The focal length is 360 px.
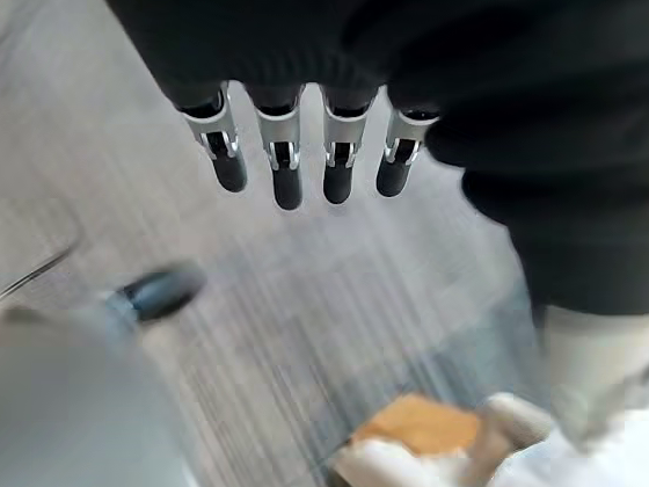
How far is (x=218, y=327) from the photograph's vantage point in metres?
0.590

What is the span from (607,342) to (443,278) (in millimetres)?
605

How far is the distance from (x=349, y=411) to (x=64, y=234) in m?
0.538

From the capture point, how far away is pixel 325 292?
2.094ft

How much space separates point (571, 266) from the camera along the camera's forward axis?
0.084 meters

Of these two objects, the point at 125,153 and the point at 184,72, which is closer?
the point at 184,72

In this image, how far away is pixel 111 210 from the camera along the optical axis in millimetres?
590

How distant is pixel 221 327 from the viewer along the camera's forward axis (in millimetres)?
591

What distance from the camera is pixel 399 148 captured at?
152 millimetres

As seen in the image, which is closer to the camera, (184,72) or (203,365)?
(184,72)

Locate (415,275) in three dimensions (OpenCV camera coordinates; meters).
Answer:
(0.174, 0.062, 0.685)

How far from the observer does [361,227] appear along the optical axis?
67.3cm

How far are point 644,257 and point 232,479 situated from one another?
64.8 centimetres

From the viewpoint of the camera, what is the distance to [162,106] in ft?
2.064

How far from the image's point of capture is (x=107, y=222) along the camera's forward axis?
1.921ft

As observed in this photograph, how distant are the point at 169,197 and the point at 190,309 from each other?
0.604 ft

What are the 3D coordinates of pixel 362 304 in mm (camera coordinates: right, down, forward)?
(69, 112, 651)

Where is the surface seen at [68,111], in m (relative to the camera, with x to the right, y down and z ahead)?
(-0.400, -0.204, 0.603)

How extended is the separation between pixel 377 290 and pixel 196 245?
0.324m

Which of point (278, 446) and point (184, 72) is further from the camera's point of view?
point (278, 446)

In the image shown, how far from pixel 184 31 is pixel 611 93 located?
0.232ft
